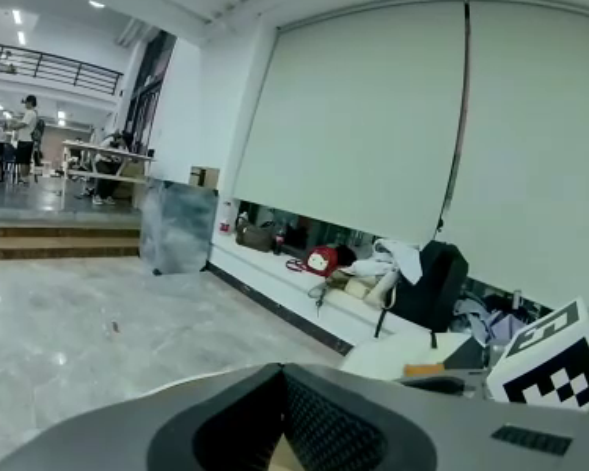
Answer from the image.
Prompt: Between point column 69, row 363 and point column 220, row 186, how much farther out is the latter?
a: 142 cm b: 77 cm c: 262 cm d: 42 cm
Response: a

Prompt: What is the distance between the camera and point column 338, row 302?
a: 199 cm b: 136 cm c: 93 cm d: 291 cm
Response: b

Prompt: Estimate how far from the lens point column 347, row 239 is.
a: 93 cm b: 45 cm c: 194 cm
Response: c

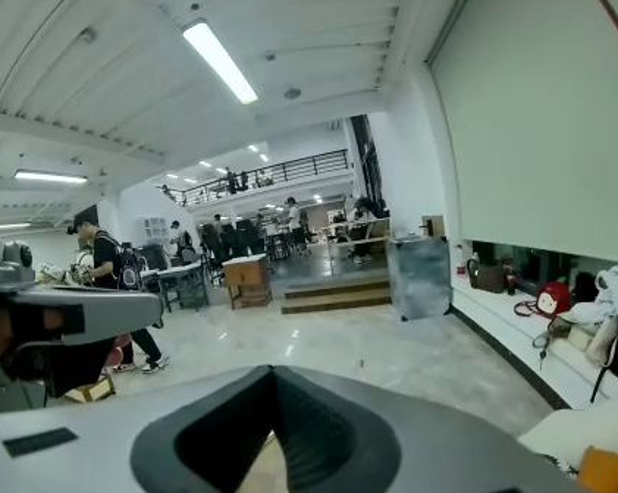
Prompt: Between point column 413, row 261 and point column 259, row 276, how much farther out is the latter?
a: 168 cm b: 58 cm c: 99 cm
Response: c

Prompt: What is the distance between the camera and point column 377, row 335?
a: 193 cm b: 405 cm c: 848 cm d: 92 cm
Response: a

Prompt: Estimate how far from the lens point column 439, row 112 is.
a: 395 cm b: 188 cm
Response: b

